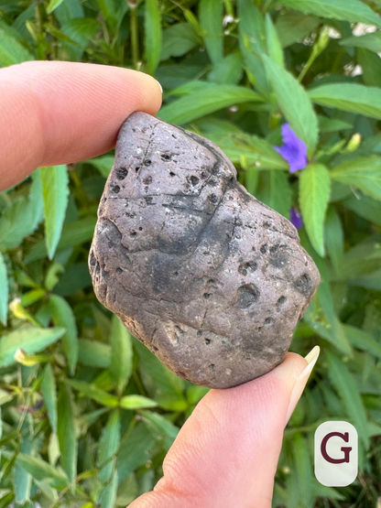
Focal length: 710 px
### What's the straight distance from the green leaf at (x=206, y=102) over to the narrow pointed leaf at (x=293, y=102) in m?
0.05

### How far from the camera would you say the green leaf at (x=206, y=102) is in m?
0.36

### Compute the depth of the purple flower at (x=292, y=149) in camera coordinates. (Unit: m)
0.37

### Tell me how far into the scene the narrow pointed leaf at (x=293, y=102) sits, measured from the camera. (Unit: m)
0.34

